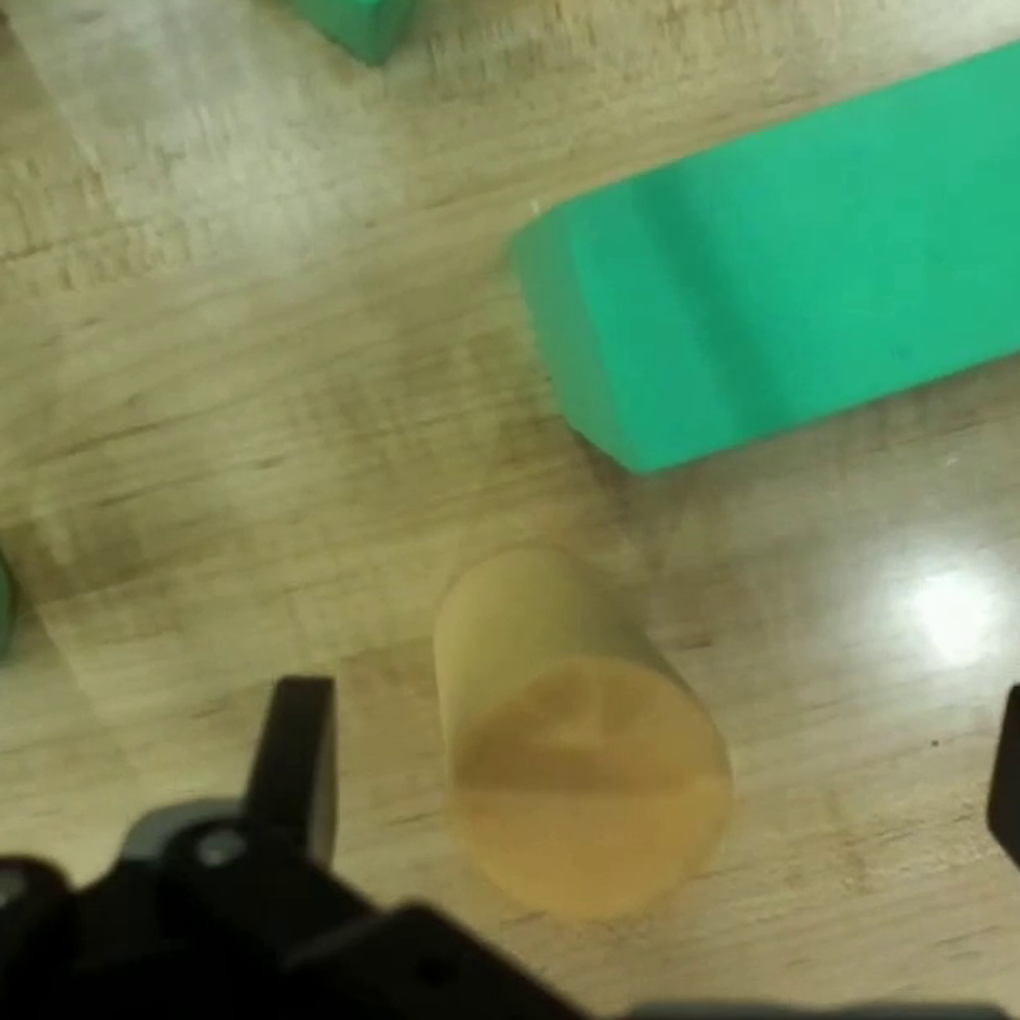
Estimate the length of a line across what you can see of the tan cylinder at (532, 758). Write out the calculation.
Actual size ≈ 3.5 cm
Opposite edges: (454, 818), (663, 659)
Size in the image = √((663 − 454)² + (818 − 659)²) = 263 px
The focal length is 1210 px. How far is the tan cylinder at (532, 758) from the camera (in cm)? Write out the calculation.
Depth = focal length × actual size ÷ size in the image = 1210 × 3.5 ÷ 263 = 16.1 cm
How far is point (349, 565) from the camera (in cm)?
23.5
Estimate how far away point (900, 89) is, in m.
0.15
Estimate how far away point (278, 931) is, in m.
0.10
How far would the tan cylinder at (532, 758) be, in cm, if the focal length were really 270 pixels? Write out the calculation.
Depth = focal length × actual size ÷ size in the image = 270 × 3.5 ÷ 263 = 3.6 cm
